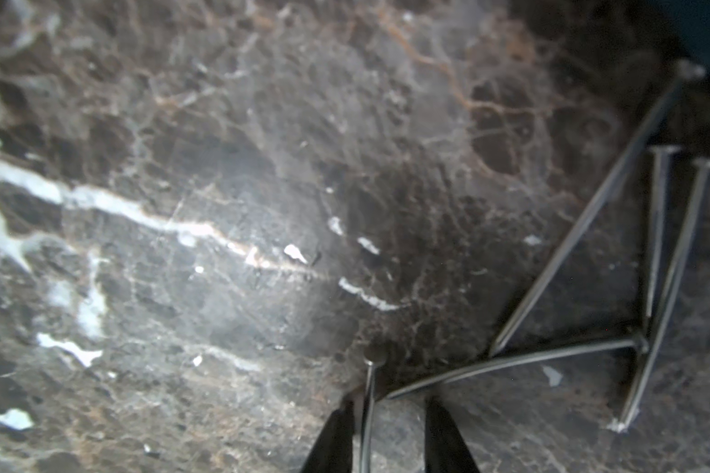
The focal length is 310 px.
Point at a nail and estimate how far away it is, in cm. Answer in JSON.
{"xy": [704, 163], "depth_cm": 6.9}
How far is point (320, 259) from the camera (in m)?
0.080
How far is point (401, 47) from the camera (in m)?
0.065
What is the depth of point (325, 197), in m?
0.075
